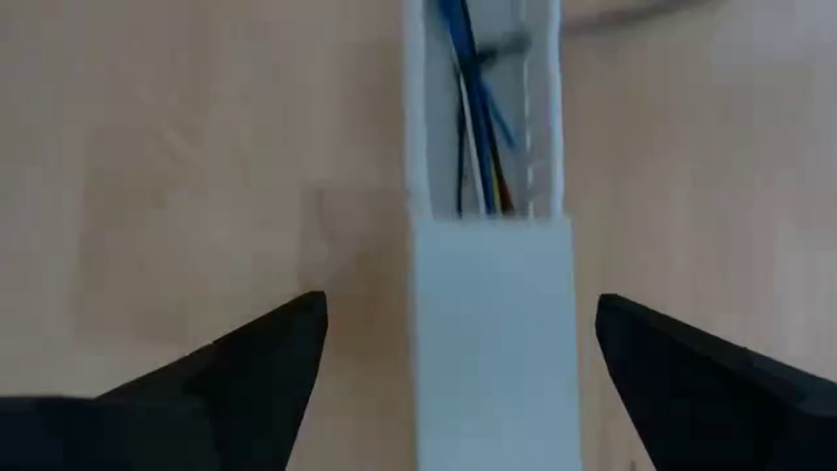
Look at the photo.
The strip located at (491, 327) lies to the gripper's right.
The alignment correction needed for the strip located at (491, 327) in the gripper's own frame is 1 cm right and 2 cm down.
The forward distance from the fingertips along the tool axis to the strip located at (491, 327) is 3 cm.
